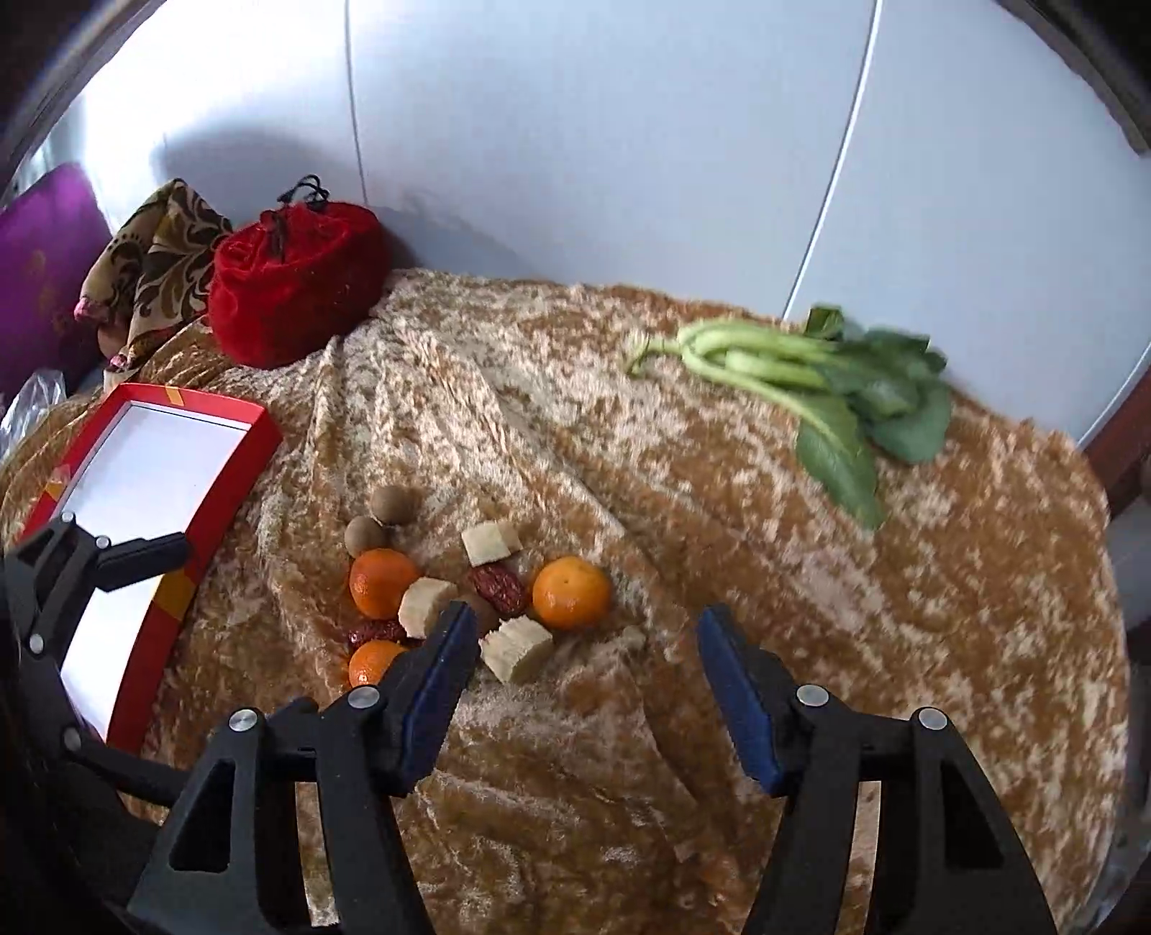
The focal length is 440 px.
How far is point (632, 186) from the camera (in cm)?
26.8
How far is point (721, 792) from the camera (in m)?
0.140
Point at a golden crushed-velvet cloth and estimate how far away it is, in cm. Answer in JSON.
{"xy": [585, 800], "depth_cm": 14.3}
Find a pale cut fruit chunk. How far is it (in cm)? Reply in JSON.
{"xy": [513, 651], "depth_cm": 16.6}
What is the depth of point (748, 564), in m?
0.205
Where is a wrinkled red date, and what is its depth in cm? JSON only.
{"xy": [493, 582], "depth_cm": 19.5}
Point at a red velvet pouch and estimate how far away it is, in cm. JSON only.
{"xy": [301, 274], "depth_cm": 24.3}
